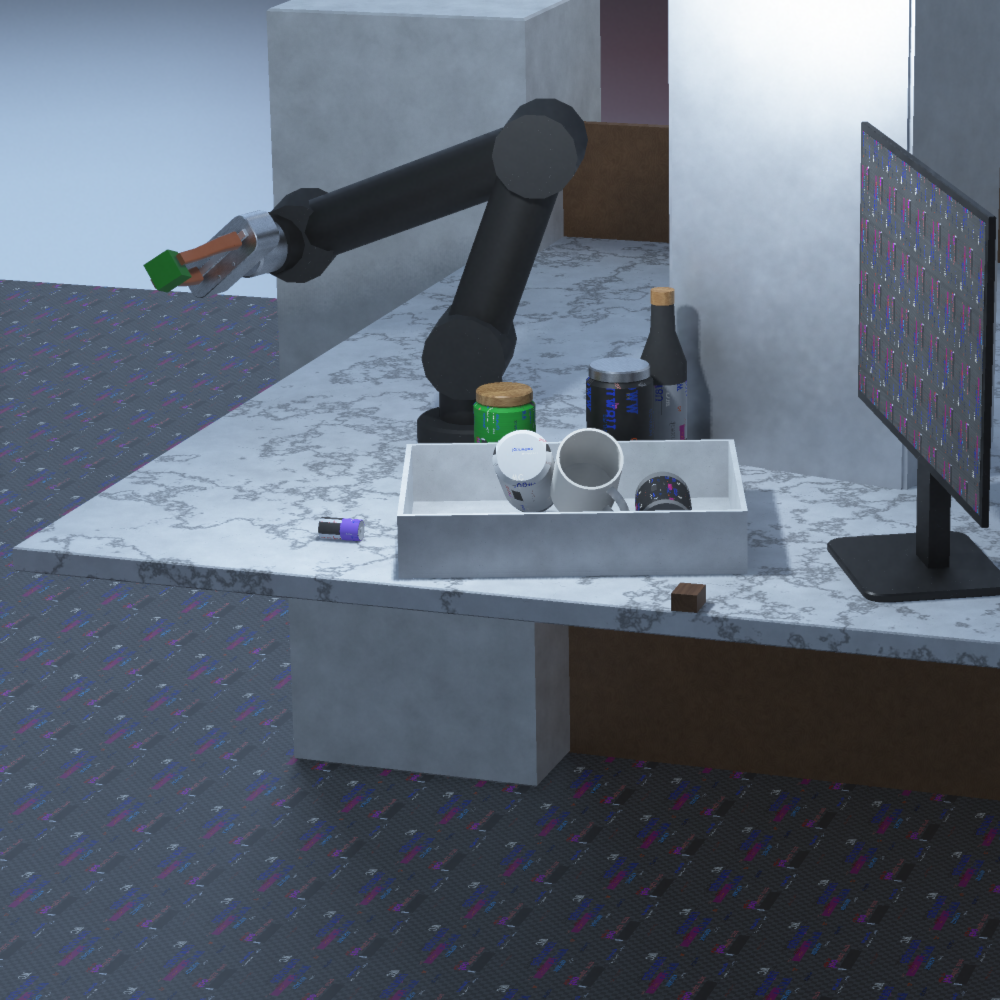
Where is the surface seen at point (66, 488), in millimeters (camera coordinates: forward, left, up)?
(7542, 941, 25)

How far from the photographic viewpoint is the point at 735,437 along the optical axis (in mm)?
4400

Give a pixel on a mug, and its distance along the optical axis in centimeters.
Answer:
(587, 473), 408.5 centimeters

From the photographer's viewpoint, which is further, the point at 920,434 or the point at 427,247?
the point at 427,247

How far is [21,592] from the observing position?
685.6cm

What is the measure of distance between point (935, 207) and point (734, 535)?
451 mm

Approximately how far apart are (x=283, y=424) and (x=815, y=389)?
0.75 meters

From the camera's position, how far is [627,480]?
4257 mm

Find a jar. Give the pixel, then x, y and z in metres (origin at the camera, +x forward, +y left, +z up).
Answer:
[525, 470], at (4.037, -0.030, 0.034)

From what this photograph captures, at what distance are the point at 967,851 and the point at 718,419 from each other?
53.87 inches

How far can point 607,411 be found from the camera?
426.8 cm

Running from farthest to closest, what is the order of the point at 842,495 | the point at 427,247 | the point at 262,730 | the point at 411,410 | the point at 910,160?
the point at 262,730 > the point at 427,247 > the point at 411,410 > the point at 842,495 > the point at 910,160

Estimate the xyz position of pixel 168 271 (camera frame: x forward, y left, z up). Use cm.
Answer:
(449.6, 42.9, 29.6)

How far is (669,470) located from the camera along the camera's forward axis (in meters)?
4.25

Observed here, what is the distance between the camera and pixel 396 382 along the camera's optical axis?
4.83 meters

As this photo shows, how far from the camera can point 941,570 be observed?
155.44 inches

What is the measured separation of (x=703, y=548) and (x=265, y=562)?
1.683ft

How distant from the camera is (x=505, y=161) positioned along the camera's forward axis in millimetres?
4354

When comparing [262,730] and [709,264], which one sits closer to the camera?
[709,264]
